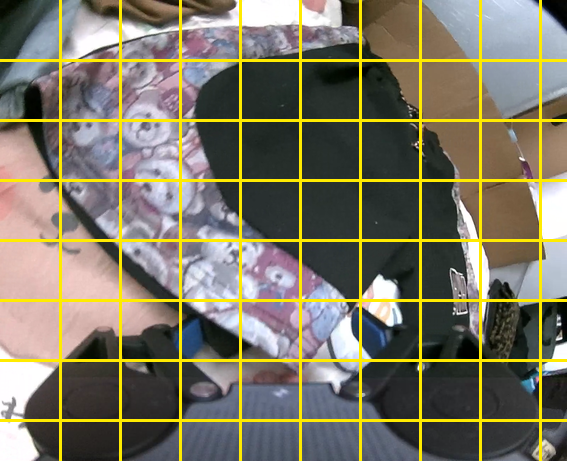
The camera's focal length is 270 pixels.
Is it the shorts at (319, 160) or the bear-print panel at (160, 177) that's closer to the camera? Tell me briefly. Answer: Closer: the bear-print panel
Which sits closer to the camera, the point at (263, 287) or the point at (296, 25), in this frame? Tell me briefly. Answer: The point at (263, 287) is in front.
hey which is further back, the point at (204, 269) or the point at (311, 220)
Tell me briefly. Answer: That's the point at (311, 220).
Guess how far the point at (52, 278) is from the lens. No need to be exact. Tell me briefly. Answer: About 101 millimetres from the camera.
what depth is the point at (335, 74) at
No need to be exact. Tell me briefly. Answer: 257 millimetres.
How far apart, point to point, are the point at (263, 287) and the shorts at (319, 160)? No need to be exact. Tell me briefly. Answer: Best guess: 122 millimetres.
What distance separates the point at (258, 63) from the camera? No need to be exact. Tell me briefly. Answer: The point at (258, 63) sits about 193 millimetres away.
